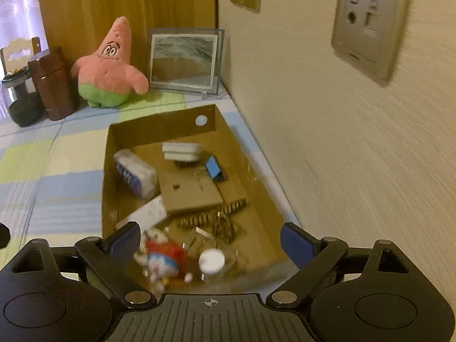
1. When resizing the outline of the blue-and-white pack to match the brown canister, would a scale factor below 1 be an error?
yes
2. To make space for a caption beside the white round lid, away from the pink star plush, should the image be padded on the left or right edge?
right
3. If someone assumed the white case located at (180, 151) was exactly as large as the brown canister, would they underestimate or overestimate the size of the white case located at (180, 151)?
overestimate
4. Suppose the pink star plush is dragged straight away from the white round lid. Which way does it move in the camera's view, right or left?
left
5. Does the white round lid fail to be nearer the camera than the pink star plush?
no
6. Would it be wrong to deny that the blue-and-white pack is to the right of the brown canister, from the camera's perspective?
yes
